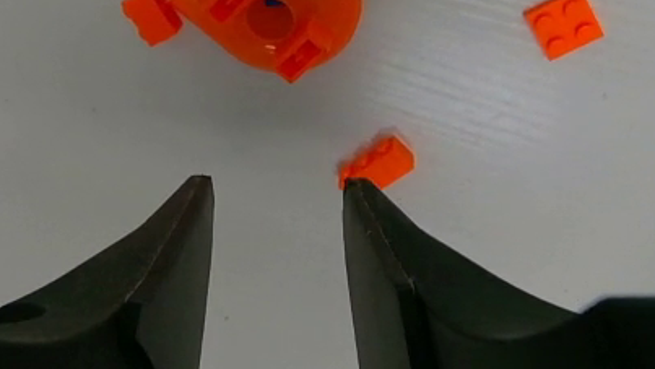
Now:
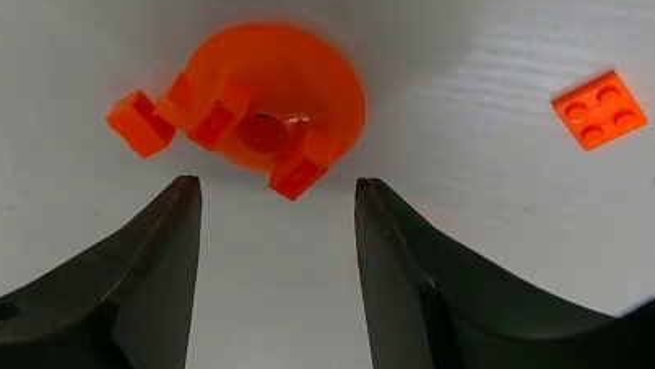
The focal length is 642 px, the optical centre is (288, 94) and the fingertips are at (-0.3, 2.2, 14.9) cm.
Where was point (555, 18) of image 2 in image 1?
out of view
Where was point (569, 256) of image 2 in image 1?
[529, 166]
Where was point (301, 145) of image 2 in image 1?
[304, 29]
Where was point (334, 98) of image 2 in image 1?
out of view
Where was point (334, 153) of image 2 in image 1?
[332, 41]
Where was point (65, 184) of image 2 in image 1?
[69, 75]
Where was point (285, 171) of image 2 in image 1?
[287, 53]
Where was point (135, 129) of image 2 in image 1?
[147, 16]
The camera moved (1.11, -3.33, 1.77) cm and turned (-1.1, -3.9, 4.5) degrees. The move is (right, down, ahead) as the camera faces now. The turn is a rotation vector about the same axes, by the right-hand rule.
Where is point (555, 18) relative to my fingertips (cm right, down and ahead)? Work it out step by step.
In image 1: out of view, so can't triangulate
Depth by eye ≈ 14.1 cm
Right of the camera = (x - centre x) * depth / focal length = (555 - 288) * 14.1 / 642 = 5.9 cm
Down from the camera = (y - centre y) * depth / focal length = (18 - 94) * 14.1 / 642 = -1.7 cm
From the fingertips = (right, down, depth) - fingertips = (5.9, -1.7, 14.1) - (-0.3, 2.2, 14.9) = (6.2, -3.9, -0.8) cm
Between the fingers? no
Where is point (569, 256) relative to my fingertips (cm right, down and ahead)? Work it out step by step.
In image 1: (529, 166)
Lens distortion: small
Corrected for the turn = (529, 166) rotated by (1.1, 3.9, -4.5) degrees = (584, 134)
Parallax in y = 134 - 256 = -122 px
Pixels from centre = 134 - 94 = 40 px
Depth = (focal length * move down - pixels from centre * move ahead) / parallax = (642 * (-3.33) - 40 * 1.77) / (-122) = (-2137.86 - 70.8) / (-122) = -2208.66 / (-122) = 18.1 cm
Right of the camera = (x - centre x) * depth / focal length = (569 - 288) * 18.1 / 642 = 7.9 cm
Down from the camera = (y - centre y) * depth / focal length = (256 - 94) * 18.1 / 642 = 4.6 cm
From the fingertips = (right, down, depth) - fingertips = (7.9, 4.6, 18.1) - (-0.3, 2.2, 14.9) = (8.2, 2.4, 3.2) cm
Between the fingers? no
